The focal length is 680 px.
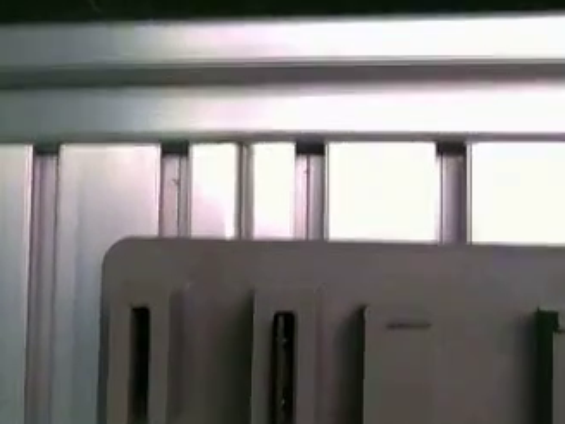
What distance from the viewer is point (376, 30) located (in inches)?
8.05

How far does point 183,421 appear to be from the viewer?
0.617 feet

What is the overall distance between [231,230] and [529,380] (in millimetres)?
92

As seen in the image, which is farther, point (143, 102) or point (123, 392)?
point (143, 102)

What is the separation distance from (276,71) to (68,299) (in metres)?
0.09

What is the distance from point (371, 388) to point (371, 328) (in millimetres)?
16

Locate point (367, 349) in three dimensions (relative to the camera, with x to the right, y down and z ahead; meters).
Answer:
(0.022, 0.036, 0.182)

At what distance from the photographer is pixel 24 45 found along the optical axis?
0.652 feet

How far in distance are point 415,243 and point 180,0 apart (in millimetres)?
922

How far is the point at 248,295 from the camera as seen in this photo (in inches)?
7.52

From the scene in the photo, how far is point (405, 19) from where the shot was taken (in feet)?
0.67

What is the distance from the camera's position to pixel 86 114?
200mm

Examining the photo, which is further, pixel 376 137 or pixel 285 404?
pixel 376 137

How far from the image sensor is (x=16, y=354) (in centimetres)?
19.3

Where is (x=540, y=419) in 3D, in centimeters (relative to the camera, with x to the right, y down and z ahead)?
(6.9, 5.6, 19.2)

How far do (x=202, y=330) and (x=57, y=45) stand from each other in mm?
95

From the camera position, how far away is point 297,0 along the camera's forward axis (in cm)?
104.4

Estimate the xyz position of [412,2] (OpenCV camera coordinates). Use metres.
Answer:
(0.188, -0.307, 1.053)

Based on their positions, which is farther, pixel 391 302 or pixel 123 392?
pixel 391 302

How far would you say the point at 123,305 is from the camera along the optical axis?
17.3cm
